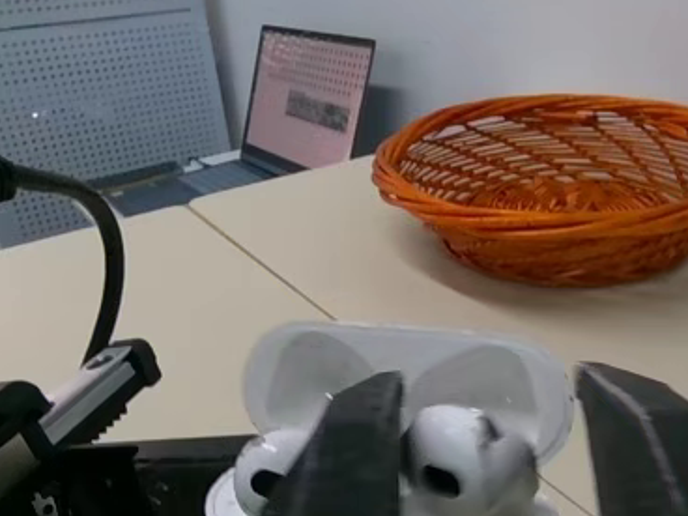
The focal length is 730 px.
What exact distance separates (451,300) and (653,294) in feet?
0.47

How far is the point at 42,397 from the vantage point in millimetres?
153

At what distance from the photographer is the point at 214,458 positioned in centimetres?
13.9

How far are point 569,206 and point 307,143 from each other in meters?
0.57

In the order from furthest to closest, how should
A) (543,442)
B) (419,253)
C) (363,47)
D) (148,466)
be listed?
(363,47)
(419,253)
(148,466)
(543,442)

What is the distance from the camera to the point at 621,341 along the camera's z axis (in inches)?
17.50

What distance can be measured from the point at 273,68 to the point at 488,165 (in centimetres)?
63.4

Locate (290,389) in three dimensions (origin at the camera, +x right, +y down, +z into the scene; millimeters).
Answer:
(-8, 22, 119)

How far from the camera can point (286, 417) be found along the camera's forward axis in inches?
4.66

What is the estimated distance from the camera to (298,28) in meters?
1.17

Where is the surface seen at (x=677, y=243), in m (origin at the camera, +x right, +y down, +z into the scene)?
(0.228, -0.010, 0.474)

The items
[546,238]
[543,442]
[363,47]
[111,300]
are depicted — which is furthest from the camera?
[363,47]

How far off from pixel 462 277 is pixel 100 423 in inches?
15.64

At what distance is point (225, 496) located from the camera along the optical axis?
0.12m

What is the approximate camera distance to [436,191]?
641 millimetres

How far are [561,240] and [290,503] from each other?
420mm

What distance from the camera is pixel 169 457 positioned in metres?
0.14

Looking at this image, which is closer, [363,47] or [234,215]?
[234,215]

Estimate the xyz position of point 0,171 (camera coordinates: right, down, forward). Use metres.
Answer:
(-0.074, -0.018, 0.170)

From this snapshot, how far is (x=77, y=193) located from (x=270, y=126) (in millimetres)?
1005

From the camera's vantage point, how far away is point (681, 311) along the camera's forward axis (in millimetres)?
472

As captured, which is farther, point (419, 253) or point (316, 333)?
point (419, 253)

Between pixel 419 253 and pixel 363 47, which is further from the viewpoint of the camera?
pixel 363 47
